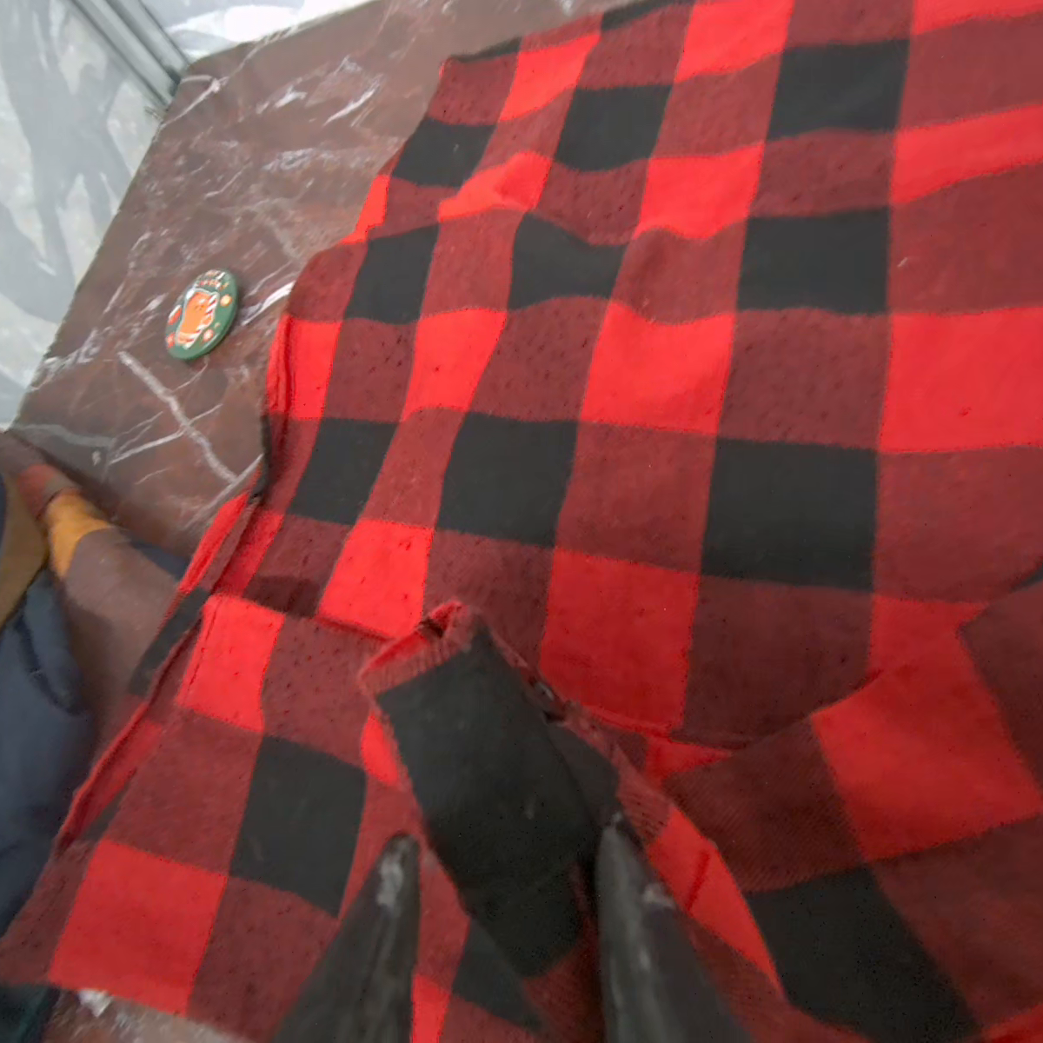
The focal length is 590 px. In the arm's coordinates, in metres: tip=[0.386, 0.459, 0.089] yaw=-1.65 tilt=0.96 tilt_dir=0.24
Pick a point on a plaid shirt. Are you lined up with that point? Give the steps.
Plaid shirt: at (801, 316)
Going straight down, the gripper lands at: (492, 861)
Error right in the image: about 0.072 m
Error up in the image: about 0.129 m
Image right, in the arm's axes = (cos(yaw), sin(yaw)) = (cos(-1.65), sin(-1.65)) = (-0.079, -0.997)
Image up, in the arm's axes = (-sin(yaw), cos(yaw)) = (0.997, -0.079)
Move = error right * image right + error up * image up = 0.072 * (-0.079, -0.997) + 0.129 * (0.997, -0.079) = (0.123, -0.082) m
Target = tip + move = (0.386, 0.459) + (0.123, -0.082) = (0.509, 0.377) m
Length of the move = sqrt(0.123^2 + (-0.082)^2) = 0.148 m
Lined up (within 0.02 m)? 0.148 >= 0.02, so no
